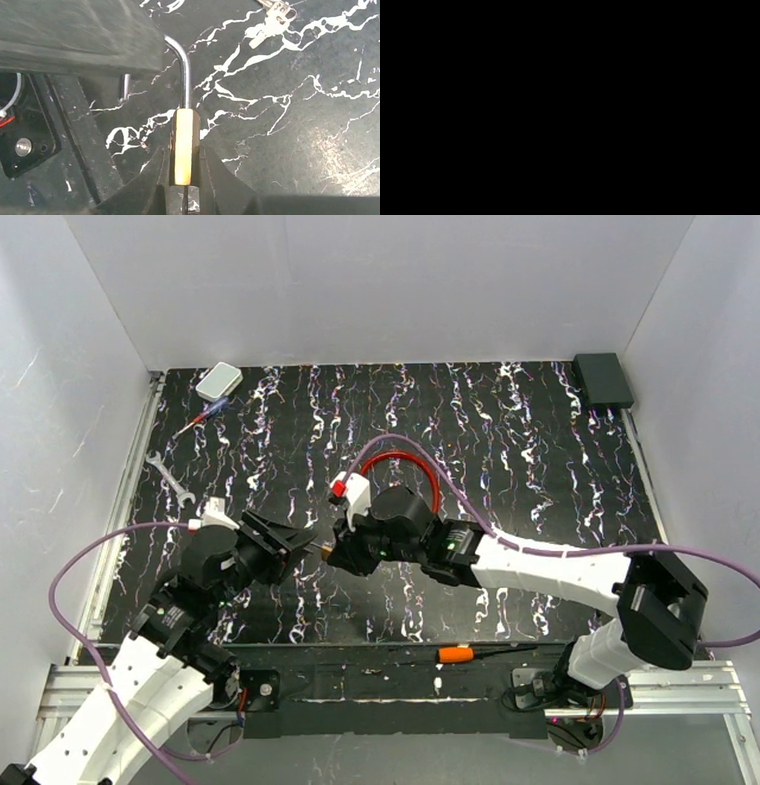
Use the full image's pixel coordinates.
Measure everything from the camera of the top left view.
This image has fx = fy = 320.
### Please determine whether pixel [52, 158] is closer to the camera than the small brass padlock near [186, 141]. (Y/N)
N

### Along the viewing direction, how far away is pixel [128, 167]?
About 12.4 inches.

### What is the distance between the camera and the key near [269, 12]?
12.0 inches.

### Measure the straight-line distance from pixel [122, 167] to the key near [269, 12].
About 8.1 inches.

